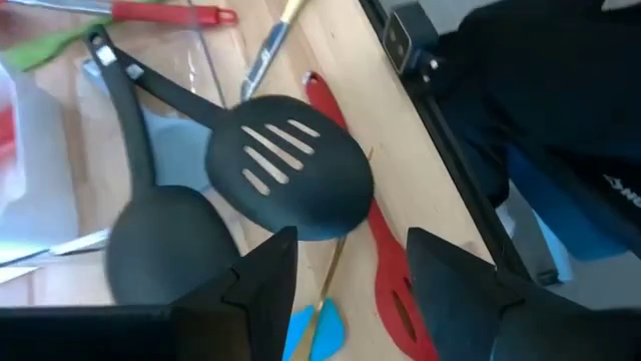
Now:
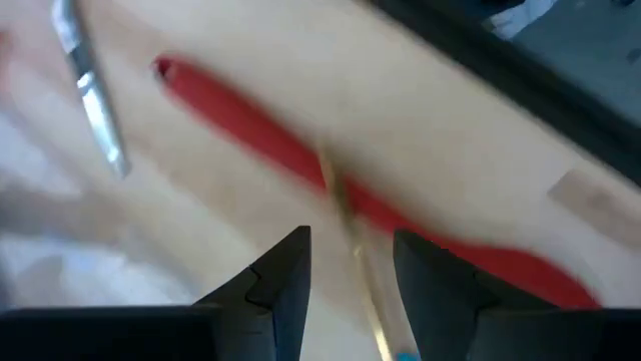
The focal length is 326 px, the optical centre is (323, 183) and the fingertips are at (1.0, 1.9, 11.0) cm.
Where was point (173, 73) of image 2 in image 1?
[315, 81]
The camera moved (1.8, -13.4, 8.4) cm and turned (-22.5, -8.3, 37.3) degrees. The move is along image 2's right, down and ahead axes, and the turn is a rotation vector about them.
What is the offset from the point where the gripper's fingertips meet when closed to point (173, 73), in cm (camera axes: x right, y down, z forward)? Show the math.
Match in image 1: (315, 81)
Lens distortion: small
Without the rotation = (315, 81) rotated by (22.5, 8.3, -37.3) degrees = (243, -59)
Disparity in y = -59 − 73 = -132 px
Pixels from centre = -59 − 183 = -242 px
Depth = (focal length × move down − pixels from centre × move ahead) / disparity = (326 × (-13.4) − (-242) × 8.4) / (-132) = (-4368.4 − (-2032.8)) / (-132) = -2335.6 / (-132) = 17.7 cm
Right of the camera = (x − centre x) × depth / focal length = (173 − 323) × 17.7 / 326 = -8.1 cm
Down from the camera = (y − centre y) × depth / focal length = (73 − 183) × 17.7 / 326 = -6.0 cm
Offset = (right, down, depth) − fingertips = (-8.1, -6.0, 17.7) − (1.0, 1.9, 11.0) = (-9.1, -7.9, 6.7) cm
Is that point where the fingertips would close? no
